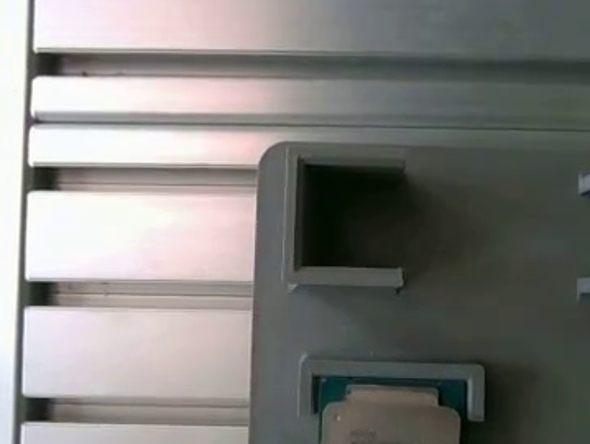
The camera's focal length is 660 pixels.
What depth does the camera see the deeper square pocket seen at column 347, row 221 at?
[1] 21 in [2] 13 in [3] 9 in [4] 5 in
3
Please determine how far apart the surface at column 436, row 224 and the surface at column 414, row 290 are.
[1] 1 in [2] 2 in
1
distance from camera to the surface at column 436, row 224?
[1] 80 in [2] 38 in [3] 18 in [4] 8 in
4
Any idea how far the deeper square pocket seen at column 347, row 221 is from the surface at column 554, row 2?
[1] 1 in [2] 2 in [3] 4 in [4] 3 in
3
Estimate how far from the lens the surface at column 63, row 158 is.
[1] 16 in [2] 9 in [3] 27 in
2
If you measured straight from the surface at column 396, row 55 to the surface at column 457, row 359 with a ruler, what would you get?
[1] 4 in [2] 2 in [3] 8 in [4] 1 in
1
